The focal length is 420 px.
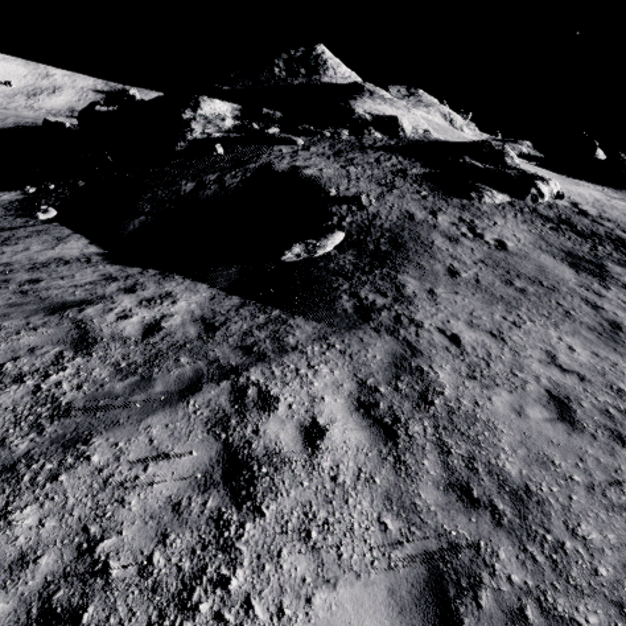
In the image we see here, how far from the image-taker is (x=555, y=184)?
21898 mm

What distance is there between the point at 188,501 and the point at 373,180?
19248mm

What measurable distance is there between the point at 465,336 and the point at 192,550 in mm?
6439

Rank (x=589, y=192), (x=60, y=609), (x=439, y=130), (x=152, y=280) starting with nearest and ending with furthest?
(x=60, y=609) < (x=152, y=280) < (x=589, y=192) < (x=439, y=130)

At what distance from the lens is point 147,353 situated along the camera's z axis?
728cm

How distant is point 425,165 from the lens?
25.2 metres

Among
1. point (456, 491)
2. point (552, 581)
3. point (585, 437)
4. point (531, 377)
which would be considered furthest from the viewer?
point (531, 377)

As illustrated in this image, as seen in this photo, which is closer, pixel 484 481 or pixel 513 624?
pixel 513 624

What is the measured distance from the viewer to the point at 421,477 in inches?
204

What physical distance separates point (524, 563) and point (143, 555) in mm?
3774

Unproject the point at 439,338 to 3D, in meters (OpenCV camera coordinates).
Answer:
(2.56, 0.51, 8.32)

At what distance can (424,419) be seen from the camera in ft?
20.0

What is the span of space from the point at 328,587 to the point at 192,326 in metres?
5.59

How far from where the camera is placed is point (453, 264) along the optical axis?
41.1 feet

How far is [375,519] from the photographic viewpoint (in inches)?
183

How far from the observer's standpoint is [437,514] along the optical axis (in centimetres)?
473

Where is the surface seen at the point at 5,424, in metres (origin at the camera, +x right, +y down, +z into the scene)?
(-3.59, 1.31, 5.27)

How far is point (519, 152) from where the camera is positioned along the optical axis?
170ft

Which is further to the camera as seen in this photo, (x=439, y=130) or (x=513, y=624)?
(x=439, y=130)

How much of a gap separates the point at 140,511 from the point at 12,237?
13.1 meters

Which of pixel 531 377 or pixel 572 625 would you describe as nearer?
pixel 572 625

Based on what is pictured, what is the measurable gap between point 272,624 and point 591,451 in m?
4.75

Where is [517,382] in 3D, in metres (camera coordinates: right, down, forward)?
(3.57, 1.20, 7.11)
